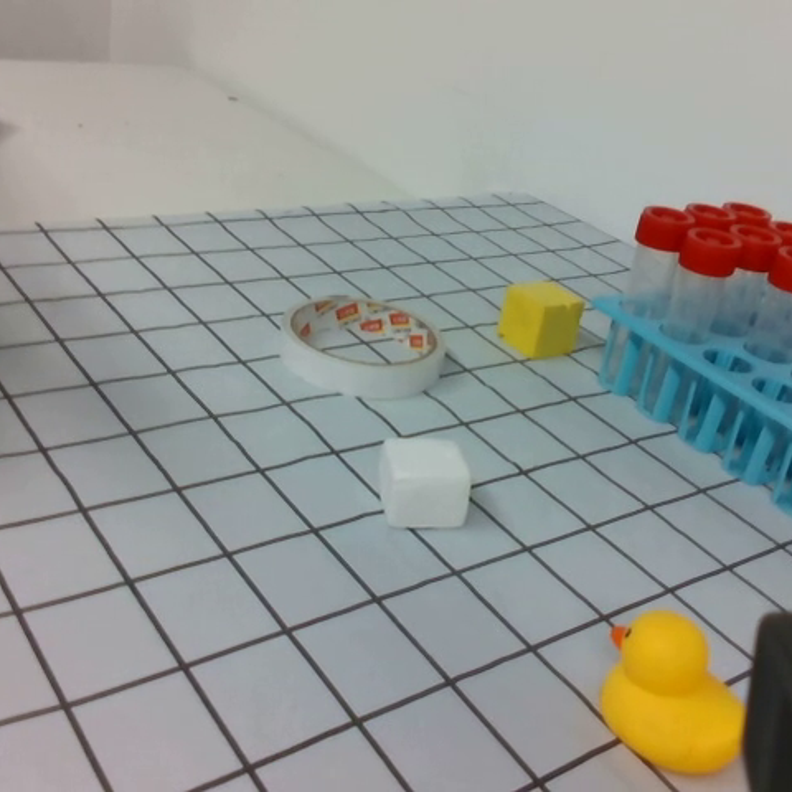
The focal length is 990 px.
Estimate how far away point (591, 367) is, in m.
0.602
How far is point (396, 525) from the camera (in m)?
0.429
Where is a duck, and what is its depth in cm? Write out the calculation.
Position in the image: (670, 692)
Edges: (611, 728), (712, 674)
Size in pixels = sqrt((712 - 611)**2 + (728 - 674)**2) = 115 px
Physical size ~ 3.8 cm
Distance = focal length * physical size / size in pixels = 990 * 3.8 / 115 = 32.7 cm
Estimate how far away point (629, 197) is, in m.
0.806
